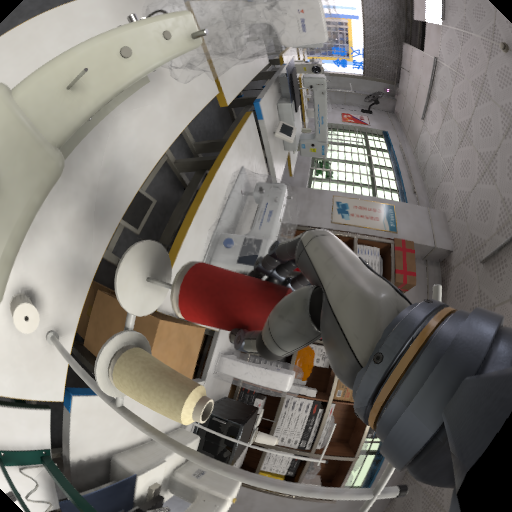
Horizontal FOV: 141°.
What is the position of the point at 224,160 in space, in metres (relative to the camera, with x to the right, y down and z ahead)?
(-0.144, -0.435, 0.876)

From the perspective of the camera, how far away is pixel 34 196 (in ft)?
0.32

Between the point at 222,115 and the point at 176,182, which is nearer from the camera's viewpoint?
the point at 176,182

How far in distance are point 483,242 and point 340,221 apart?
167.6cm

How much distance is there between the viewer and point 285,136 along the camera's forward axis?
126.3 centimetres

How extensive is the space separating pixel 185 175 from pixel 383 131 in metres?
4.28

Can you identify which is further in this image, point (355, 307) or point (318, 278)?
point (318, 278)

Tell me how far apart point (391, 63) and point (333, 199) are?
14.419 ft

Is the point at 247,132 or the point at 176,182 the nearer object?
the point at 247,132

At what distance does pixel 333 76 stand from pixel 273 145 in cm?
455.2

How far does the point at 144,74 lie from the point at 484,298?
2511 millimetres

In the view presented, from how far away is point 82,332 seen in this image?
25.55 inches

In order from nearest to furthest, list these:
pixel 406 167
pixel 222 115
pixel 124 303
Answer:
pixel 124 303 < pixel 222 115 < pixel 406 167

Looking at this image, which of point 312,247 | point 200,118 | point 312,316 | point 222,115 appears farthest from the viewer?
point 222,115

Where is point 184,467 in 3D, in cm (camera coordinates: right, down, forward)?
(-30.8, 91.1, 52.5)

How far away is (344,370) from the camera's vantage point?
6.8 cm

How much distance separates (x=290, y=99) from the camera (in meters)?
1.29

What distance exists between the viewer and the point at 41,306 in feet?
0.81

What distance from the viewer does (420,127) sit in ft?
7.90

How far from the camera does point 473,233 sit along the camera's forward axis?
133.1cm

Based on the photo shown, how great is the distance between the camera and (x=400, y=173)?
276.5cm

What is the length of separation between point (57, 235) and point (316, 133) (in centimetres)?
189.8

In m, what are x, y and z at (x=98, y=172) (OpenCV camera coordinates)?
(-0.350, -0.185, 0.344)
